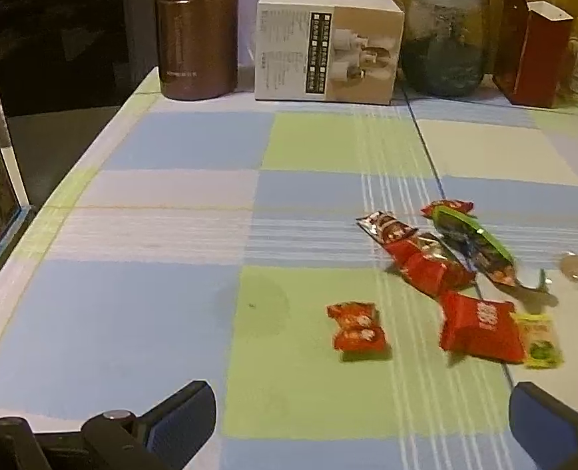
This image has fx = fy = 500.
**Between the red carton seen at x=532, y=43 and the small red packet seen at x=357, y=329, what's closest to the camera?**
The small red packet

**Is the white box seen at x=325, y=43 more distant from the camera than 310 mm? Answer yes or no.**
Yes

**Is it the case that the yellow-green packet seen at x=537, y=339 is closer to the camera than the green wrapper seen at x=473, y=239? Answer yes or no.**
Yes

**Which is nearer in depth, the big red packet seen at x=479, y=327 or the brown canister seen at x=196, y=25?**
The big red packet

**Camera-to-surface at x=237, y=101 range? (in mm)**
637 mm

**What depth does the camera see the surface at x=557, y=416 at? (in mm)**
96 mm

